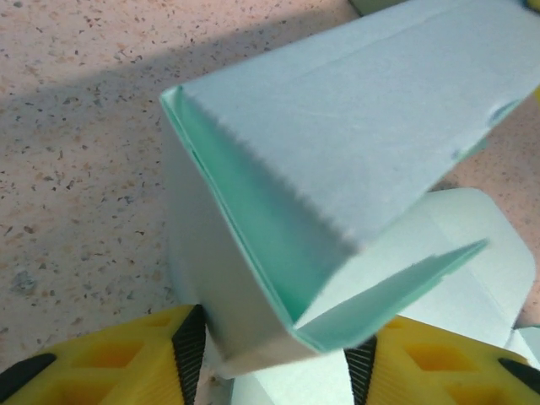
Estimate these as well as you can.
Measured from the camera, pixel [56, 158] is 13.3 cm away.
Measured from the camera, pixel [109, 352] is 6.9 cm away.
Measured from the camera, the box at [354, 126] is 5.5 cm away.
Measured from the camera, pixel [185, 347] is 7.5 cm away.
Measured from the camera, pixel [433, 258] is 18.7 cm away.
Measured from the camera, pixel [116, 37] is 16.0 cm away.
